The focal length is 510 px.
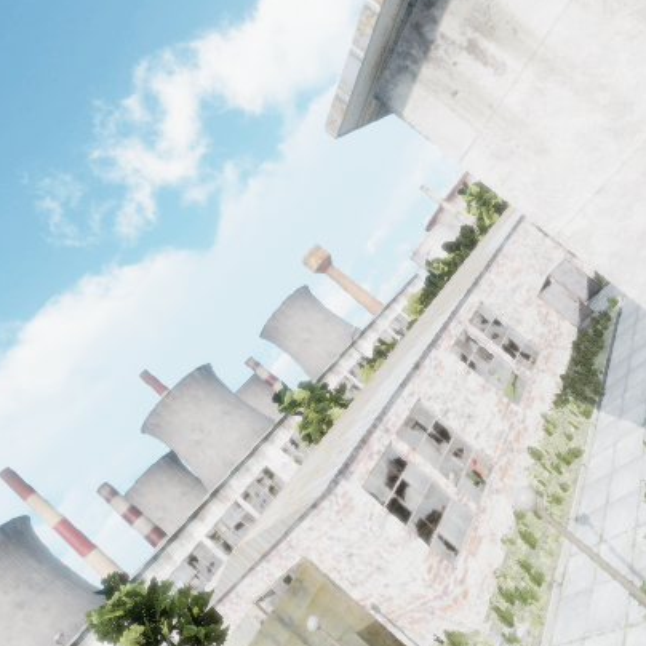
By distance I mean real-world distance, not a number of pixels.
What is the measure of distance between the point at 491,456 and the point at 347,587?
18.4 ft

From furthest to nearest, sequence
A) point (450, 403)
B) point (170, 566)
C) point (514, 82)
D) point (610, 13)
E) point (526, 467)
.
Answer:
1. point (170, 566)
2. point (450, 403)
3. point (526, 467)
4. point (514, 82)
5. point (610, 13)

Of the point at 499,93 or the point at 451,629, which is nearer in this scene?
the point at 499,93

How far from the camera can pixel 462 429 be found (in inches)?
633

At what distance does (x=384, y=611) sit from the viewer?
1501cm

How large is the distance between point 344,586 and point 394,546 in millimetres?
3232

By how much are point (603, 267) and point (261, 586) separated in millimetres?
17276

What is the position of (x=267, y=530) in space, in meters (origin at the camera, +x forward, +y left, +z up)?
(15.73, 1.41, -5.84)

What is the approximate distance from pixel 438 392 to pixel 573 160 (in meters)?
12.4

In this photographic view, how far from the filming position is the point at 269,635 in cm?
1474

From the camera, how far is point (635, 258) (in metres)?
5.03

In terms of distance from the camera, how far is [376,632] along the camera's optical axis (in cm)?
1545

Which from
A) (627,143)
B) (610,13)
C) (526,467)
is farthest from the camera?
(526,467)

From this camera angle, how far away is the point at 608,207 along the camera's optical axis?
492 centimetres

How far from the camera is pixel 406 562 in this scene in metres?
13.1

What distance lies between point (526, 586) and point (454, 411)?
5504mm

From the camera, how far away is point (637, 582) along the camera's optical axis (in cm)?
881

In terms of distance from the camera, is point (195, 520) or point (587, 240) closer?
point (587, 240)

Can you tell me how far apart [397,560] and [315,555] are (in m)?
3.12

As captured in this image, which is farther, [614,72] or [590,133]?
[590,133]

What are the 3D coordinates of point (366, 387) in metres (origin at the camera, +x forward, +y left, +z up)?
(22.22, -2.05, -2.68)

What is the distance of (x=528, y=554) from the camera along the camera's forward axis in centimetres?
1293

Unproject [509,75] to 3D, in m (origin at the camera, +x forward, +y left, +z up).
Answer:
(4.80, -1.92, 2.54)
